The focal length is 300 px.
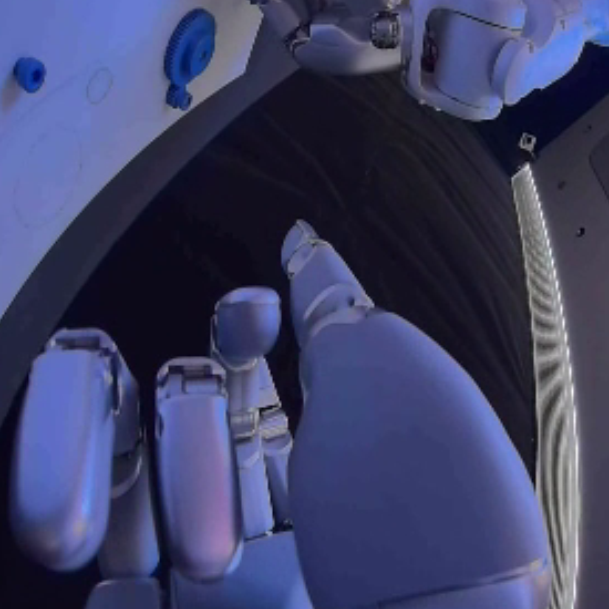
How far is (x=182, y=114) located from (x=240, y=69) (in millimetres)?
119

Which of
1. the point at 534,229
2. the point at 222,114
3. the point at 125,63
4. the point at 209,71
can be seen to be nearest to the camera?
the point at 125,63

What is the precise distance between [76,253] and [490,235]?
2004mm

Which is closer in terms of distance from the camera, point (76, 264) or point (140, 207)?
point (76, 264)

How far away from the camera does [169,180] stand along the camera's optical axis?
1.277ft

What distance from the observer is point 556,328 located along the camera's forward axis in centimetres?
138.0

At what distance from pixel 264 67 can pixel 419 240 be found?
0.932 m

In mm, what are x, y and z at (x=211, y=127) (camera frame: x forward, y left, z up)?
(415, 140, 216)

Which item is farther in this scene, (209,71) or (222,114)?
(222,114)

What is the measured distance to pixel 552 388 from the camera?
121.5cm

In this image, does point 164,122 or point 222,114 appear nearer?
point 164,122

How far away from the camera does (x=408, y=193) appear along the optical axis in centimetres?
129.4

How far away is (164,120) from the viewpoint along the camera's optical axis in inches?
10.89

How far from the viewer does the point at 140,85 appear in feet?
0.683

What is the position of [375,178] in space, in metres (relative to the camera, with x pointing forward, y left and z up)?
(1.196, -0.290, 0.429)

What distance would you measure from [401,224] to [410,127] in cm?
78.5

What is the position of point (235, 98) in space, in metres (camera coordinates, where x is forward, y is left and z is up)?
(0.430, 0.109, 0.262)

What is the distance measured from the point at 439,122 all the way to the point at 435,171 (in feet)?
2.249

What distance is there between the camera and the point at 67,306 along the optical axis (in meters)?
0.268

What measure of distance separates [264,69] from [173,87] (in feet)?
0.872

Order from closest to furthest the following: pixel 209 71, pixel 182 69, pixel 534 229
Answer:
pixel 182 69
pixel 209 71
pixel 534 229

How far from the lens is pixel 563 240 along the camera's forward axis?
1665 mm

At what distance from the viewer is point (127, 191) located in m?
0.292
